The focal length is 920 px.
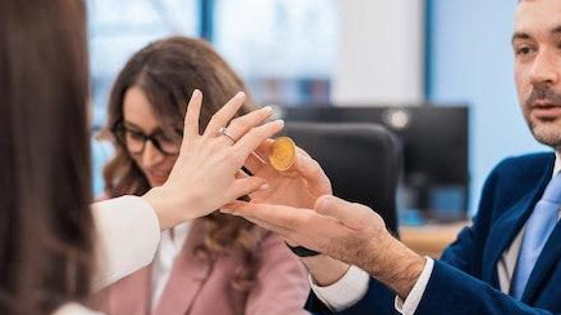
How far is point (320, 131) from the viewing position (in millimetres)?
2004

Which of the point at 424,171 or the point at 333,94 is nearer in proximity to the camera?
the point at 424,171

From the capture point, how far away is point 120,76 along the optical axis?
189 cm

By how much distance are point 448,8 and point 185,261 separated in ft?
13.5

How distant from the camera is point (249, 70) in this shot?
6081 millimetres

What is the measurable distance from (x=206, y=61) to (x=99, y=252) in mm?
1026

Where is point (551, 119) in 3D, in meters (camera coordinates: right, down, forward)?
(0.45, -0.06, 1.53)

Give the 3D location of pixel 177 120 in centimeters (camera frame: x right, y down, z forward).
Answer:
(-20, -7, 181)

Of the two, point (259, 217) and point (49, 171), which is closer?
point (49, 171)

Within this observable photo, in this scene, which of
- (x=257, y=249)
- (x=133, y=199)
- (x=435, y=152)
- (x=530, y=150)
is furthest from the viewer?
(x=530, y=150)

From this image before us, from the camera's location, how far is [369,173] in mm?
1930

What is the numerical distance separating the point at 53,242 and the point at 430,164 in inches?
116

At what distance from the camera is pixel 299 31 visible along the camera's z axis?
6009 millimetres

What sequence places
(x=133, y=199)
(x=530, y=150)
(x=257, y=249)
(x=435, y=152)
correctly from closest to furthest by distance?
1. (x=133, y=199)
2. (x=257, y=249)
3. (x=435, y=152)
4. (x=530, y=150)

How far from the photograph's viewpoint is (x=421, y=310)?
123 cm

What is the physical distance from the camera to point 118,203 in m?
1.20

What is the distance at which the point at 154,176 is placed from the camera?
1868mm

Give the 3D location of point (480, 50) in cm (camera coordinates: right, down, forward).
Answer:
(118, -63, 541)

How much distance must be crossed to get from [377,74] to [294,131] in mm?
3519

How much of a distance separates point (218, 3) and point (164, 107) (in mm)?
4427

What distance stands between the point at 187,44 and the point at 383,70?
370cm

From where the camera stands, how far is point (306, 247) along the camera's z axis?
4.19 feet

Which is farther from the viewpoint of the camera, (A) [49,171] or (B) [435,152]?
(B) [435,152]
